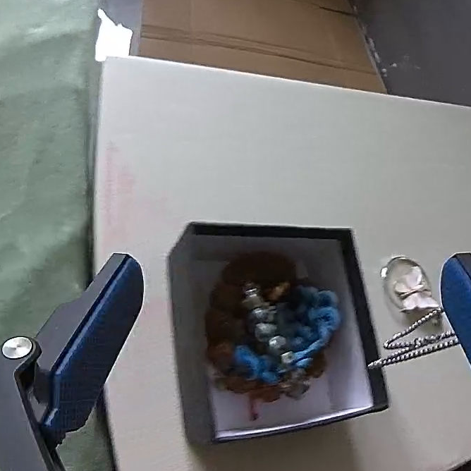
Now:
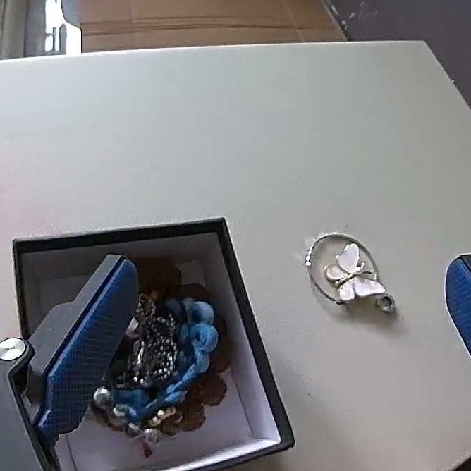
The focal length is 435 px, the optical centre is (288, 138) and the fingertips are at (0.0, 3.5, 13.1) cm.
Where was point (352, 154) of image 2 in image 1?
[418, 195]
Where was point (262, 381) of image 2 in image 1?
[365, 359]
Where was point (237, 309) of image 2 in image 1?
[350, 301]
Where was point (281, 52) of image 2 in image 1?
[366, 100]
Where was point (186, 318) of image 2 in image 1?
[314, 302]
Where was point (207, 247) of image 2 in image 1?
[327, 250]
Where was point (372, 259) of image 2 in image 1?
[428, 280]
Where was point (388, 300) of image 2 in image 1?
[440, 314]
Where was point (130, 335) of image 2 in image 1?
[259, 312]
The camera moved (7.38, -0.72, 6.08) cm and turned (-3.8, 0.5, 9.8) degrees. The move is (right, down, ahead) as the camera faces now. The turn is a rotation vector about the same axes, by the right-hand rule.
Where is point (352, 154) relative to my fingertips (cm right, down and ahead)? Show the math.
In image 1: (418, 195)
Lens distortion: too large to triangulate
Depth by eye ≈ 33.4 cm
Right of the camera = (x - centre x) · depth / focal length = (352 - 288) · 33.4 / 435 = 4.9 cm
Down from the camera = (y - centre y) · depth / focal length = (154 - 138) · 33.4 / 435 = 1.2 cm
From the fingertips = (right, down, depth) - fingertips = (4.9, 1.2, 33.4) - (0.0, 3.5, 13.1) = (4.9, -2.3, 20.3) cm
Between the fingers? no
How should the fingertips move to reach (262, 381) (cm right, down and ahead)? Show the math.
In image 1: (365, 359)
Lens distortion: too large to triangulate
Depth by eye ≈ 17.6 cm
Right of the camera ≈ -1.2 cm
Down from the camera ≈ 11.1 cm
From the fingertips = (right, down, depth) - fingertips = (-1.2, 11.1, 17.6) - (0.0, 3.5, 13.1) = (-1.2, 7.6, 4.5) cm
Between the fingers? no
